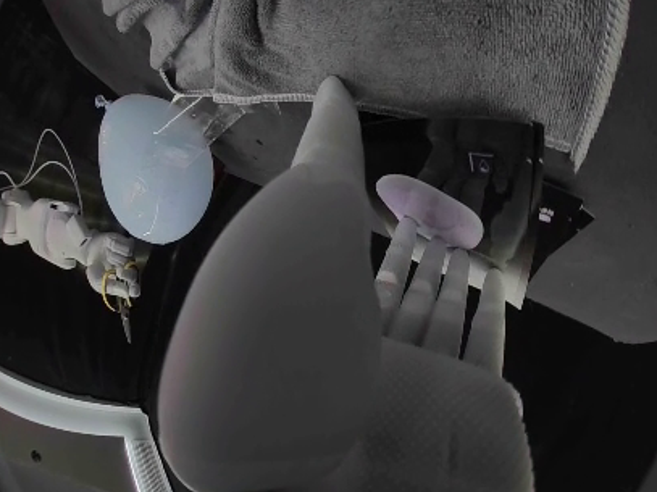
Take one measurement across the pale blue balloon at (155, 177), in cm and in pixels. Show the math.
True span ≈ 17.1 cm
Endpoints: (155, 97), (155, 242)
Apparent span = 242 − 97 = 145 px
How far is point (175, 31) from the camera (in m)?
0.099
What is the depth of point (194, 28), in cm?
9.8
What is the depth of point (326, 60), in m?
0.093
